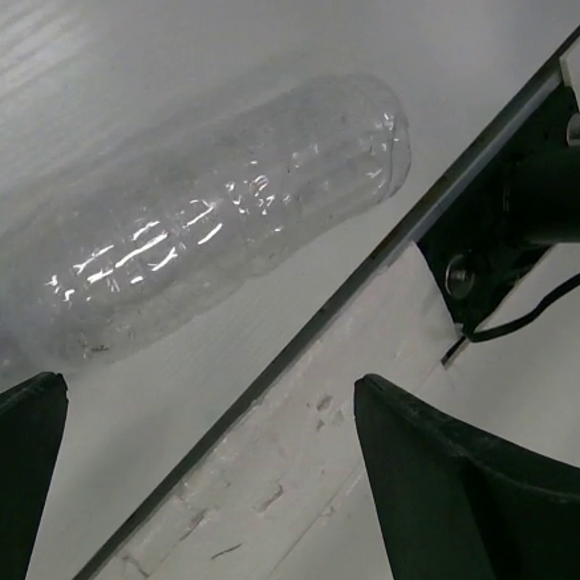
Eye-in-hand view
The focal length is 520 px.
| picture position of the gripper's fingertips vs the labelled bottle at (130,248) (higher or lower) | lower |
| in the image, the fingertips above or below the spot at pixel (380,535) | above |
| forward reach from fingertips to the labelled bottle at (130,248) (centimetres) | 9 |
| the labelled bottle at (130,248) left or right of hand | left |
